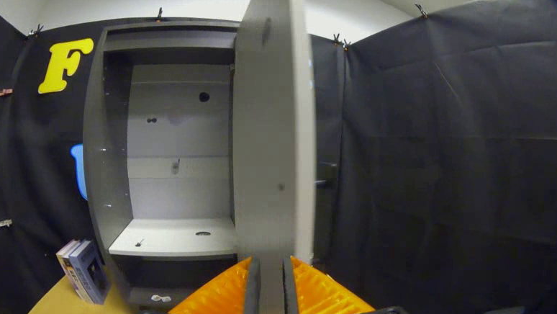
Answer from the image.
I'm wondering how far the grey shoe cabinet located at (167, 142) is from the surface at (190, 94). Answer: 7.6 inches
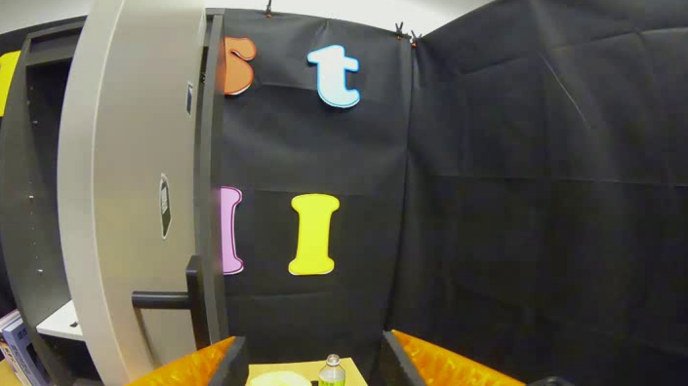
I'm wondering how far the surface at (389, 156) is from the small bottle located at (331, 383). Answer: 34.2 inches
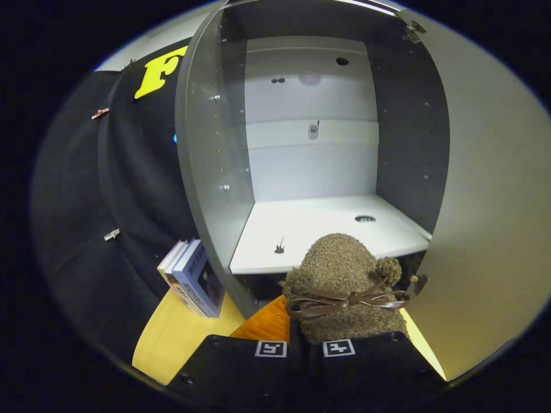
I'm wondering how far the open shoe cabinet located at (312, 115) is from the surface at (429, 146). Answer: 11.1 inches
